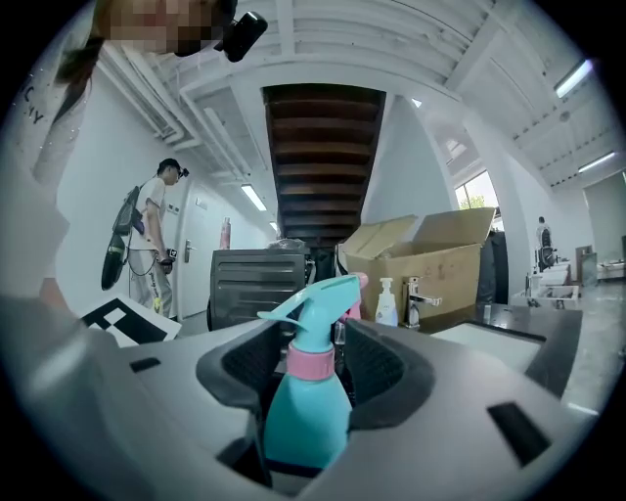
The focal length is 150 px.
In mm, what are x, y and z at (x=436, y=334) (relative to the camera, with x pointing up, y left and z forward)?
(-263, -383, 338)

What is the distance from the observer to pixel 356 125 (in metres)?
1.294

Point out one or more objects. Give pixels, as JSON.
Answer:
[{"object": "person", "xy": [153, 244]}, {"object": "pink collar", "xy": [313, 362]}]

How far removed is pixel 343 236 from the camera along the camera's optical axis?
240.5cm

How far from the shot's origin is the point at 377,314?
1.325 ft

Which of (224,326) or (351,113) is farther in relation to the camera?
(351,113)

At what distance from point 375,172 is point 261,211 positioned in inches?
118.39

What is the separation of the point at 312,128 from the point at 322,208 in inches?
41.00

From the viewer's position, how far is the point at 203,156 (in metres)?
1.717

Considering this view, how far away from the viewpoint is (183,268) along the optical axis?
1648 mm

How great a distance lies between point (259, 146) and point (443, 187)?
202.0cm

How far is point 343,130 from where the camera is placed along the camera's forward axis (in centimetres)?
133.5

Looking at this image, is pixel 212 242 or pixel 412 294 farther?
pixel 212 242

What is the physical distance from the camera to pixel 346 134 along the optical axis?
54.44 inches

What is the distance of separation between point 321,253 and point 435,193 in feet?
5.158

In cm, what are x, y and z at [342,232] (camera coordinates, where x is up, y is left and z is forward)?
(27.7, -49.9, 240.8)

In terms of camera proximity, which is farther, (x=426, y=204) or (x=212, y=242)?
(x=212, y=242)

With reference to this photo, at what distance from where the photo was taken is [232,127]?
4.596 feet
